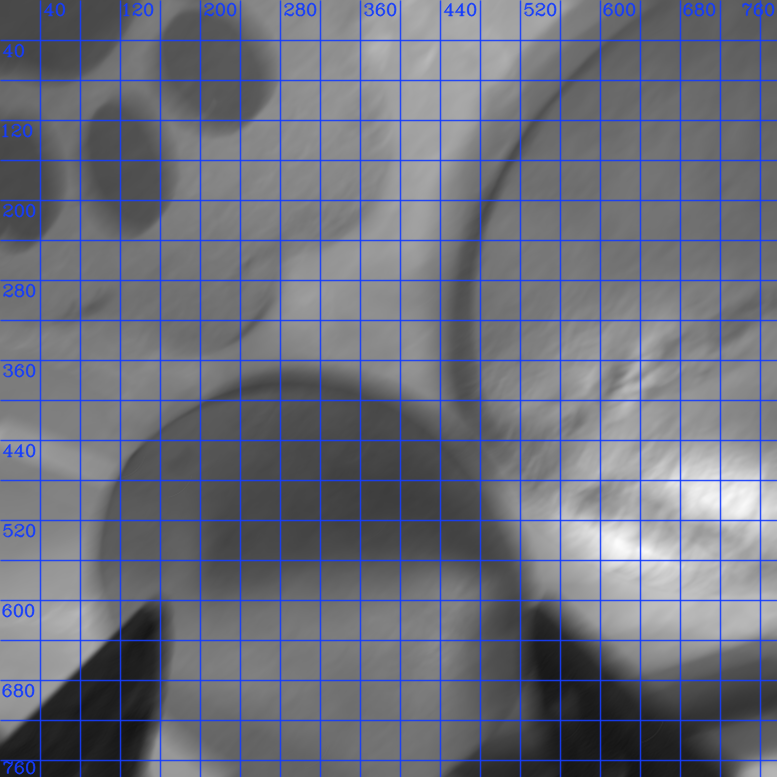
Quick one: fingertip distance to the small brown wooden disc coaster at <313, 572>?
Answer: ~15 millimeters
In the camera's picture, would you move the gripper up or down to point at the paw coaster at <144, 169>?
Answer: up
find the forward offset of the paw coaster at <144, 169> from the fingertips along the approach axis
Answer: ~41 millimeters
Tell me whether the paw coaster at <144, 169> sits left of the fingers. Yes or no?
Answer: yes
